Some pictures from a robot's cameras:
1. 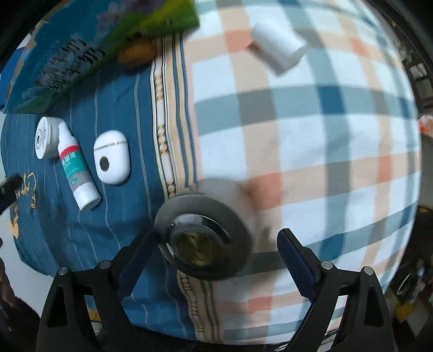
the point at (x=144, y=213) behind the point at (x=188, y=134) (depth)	2.2 centimeters
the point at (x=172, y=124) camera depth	12.4 centimeters
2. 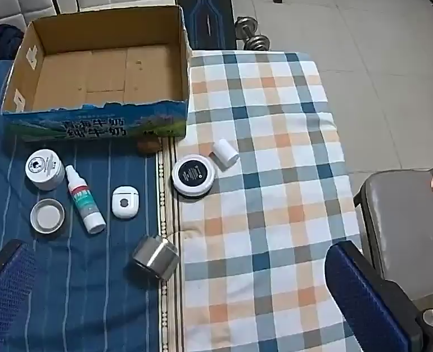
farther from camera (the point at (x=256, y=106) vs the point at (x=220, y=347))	the point at (x=256, y=106)
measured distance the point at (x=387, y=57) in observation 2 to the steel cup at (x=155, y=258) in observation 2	190.3 centimeters
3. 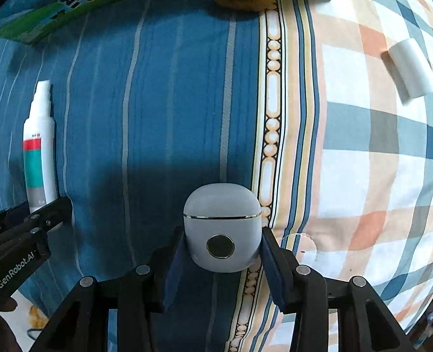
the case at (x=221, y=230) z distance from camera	9.6 centimeters
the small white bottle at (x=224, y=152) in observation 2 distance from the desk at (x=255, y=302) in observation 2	25.6 centimeters
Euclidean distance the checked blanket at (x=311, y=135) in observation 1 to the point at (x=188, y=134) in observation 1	9.2 centimeters
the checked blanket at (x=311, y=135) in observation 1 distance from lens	10.4 centimeters
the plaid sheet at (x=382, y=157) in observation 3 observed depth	9.5 centimeters
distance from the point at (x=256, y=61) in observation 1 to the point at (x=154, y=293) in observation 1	26.0 centimeters
